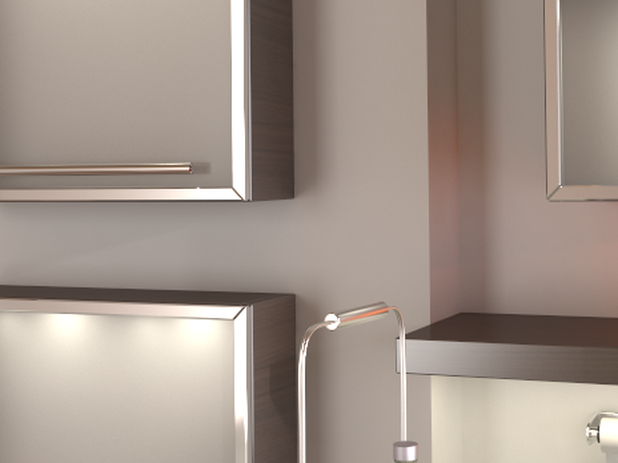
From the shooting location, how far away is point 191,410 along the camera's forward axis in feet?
5.90

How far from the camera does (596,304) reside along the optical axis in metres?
1.84

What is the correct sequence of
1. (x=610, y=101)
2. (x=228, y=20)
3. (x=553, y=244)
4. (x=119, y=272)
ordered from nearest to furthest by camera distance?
(x=610, y=101) → (x=228, y=20) → (x=553, y=244) → (x=119, y=272)

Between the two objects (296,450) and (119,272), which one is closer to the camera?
(296,450)

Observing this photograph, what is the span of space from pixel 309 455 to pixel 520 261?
17.8 inches

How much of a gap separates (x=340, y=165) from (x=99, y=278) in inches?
19.1

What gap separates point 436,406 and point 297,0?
67 cm

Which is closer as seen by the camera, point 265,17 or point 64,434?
point 265,17

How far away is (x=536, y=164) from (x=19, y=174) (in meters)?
0.81

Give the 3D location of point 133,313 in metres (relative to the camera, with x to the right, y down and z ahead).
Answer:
(-0.26, 0.12, 1.82)

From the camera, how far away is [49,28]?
6.14ft

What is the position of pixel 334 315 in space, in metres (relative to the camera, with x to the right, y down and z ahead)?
(0.03, 0.08, 1.14)

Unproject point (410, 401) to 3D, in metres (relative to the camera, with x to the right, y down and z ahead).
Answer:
(0.16, 0.26, 1.82)

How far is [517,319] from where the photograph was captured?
5.98ft

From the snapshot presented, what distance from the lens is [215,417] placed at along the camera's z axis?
70.1 inches

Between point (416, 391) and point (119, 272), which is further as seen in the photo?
point (119, 272)

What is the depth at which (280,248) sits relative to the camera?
1898 millimetres

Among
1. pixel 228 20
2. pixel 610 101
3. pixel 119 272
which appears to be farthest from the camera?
pixel 119 272

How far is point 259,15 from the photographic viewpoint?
1.76m

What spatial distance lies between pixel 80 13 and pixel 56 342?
514 millimetres

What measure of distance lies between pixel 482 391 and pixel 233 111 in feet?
2.03

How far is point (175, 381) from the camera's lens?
5.93 feet

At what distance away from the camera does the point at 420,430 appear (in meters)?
1.81
